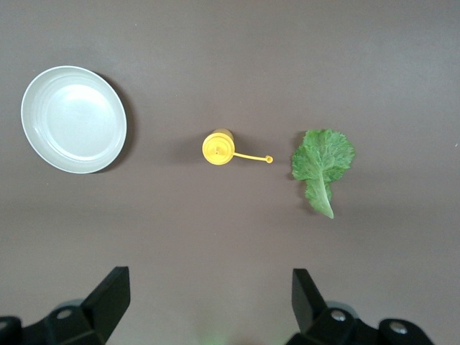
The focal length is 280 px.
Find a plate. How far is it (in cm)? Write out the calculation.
Location: (72, 113)
Edge pixels: (33, 79), (113, 159)
Size in the image = √((113 − 33)² + (159 − 79)²) = 113 px
Physical size ≈ 19.7 cm
Depth = focal length × physical size ÷ size in the image = 280 × 19.7 ÷ 113 = 48.8 cm
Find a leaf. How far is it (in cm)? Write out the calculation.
Location: (325, 154)
Edge pixels: (308, 199), (332, 130)
Size in the image = √((332 − 308)² + (199 − 130)²) = 73 px
Physical size ≈ 14.0 cm
Depth = focal length × physical size ÷ size in the image = 280 × 14.0 ÷ 73 = 53.7 cm
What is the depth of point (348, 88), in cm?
52.0
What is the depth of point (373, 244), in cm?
59.3
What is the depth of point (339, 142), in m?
0.54
